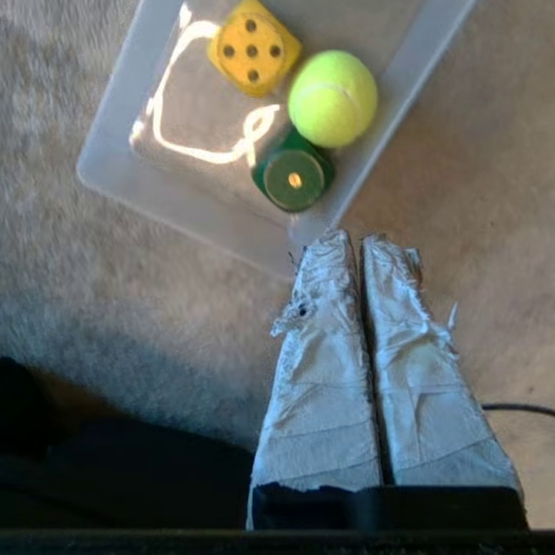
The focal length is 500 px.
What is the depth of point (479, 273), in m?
0.47
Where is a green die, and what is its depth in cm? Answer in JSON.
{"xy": [292, 174], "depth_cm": 36.8}
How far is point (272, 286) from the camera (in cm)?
46.6
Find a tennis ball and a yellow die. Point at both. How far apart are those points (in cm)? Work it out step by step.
Tennis ball: at (331, 99), depth ≈ 33.9 cm
Yellow die: at (254, 48), depth ≈ 33.0 cm
Difference in the image plane ≈ 6.0 cm
Depth difference = 33.9 - 33.0 = 0.9 cm
Straight-line distance = sqrt(difference in the image plane^2 + depth difference^2) = sqrt(6.0^2 + 0.9^2) = 6.1 cm
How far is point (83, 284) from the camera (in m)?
0.46
